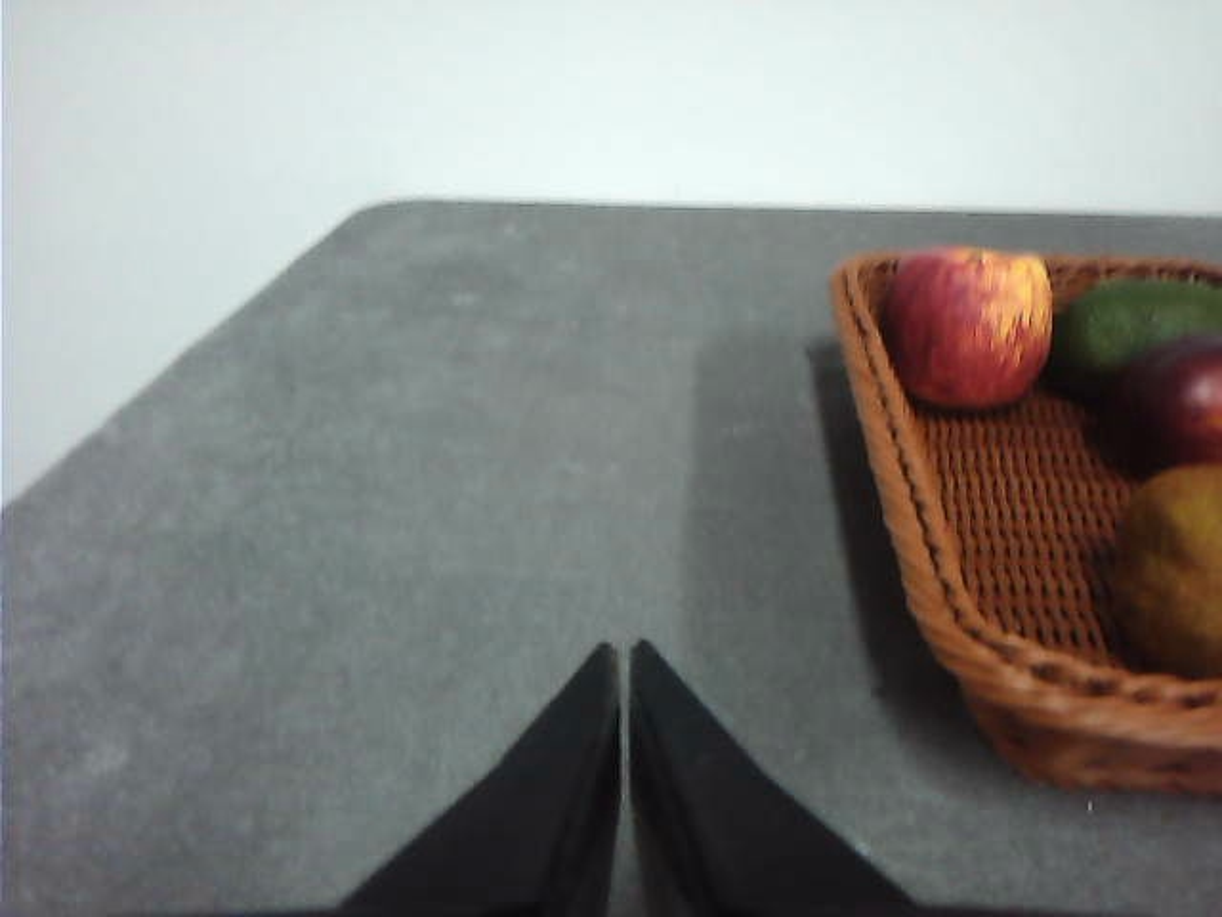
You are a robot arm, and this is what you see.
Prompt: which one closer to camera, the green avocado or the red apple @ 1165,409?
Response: the red apple

